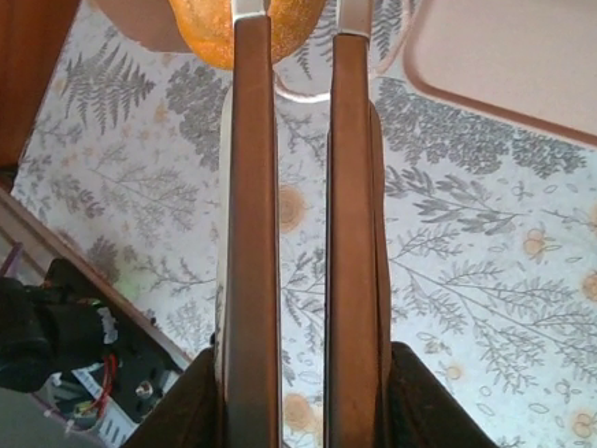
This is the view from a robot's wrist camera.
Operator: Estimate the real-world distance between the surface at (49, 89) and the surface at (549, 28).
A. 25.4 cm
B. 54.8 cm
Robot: B.
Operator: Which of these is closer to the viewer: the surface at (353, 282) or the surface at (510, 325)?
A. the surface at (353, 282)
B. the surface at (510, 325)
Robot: A.
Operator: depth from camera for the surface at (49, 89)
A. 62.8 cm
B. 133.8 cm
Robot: A.
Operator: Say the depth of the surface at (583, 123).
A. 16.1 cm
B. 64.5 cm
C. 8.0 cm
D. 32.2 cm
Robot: D.
